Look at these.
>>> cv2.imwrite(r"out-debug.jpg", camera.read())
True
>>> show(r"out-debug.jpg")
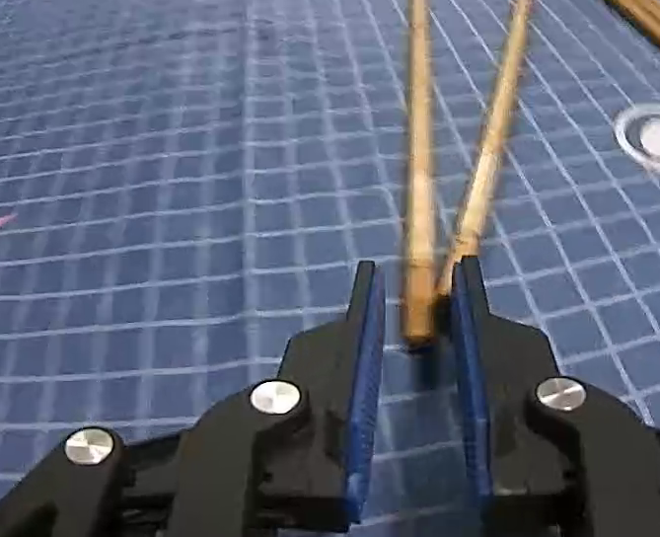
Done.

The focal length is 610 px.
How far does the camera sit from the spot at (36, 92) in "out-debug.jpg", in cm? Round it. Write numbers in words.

Twenty-two centimetres

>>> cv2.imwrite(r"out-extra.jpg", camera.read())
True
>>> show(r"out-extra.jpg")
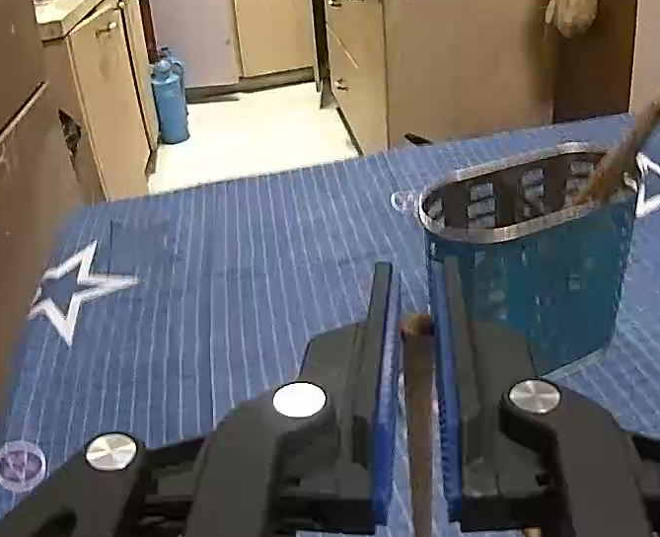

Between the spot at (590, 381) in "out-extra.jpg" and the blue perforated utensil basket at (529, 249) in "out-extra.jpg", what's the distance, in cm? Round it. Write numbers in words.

Thirteen centimetres

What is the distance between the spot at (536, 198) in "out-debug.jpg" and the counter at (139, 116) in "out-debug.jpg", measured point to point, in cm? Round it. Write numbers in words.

Thirteen centimetres

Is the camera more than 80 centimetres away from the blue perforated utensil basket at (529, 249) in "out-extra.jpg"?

No

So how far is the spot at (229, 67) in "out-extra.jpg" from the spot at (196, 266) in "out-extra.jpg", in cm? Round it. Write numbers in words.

Two hundred fifty-three centimetres

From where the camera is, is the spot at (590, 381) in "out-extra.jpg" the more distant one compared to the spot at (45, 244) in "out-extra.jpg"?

No

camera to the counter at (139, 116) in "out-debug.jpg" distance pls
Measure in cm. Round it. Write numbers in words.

Twenty centimetres

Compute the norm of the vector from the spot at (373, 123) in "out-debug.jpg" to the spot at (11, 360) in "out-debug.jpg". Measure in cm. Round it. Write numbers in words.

Thirteen centimetres

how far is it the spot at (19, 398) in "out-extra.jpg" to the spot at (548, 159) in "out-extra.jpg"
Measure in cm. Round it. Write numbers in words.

Forty-four centimetres

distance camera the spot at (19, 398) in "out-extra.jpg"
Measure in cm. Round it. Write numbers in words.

Forty-four centimetres

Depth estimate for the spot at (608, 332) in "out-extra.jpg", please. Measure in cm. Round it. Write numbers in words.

Forty-one centimetres

